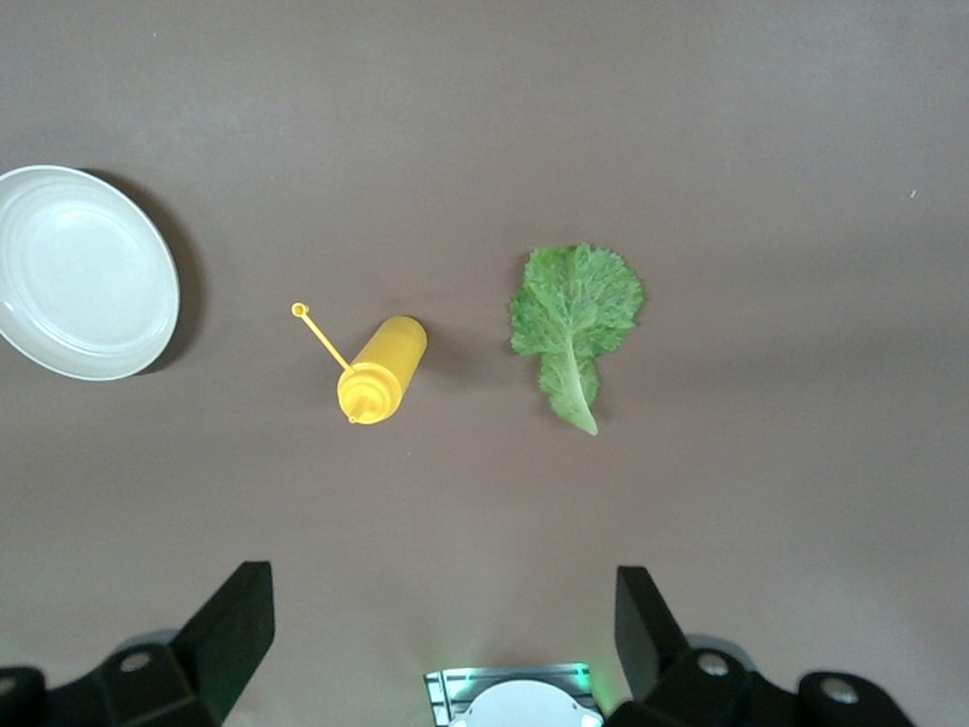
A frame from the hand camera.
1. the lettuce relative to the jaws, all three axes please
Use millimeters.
right: 90; up: 57; forward: 368
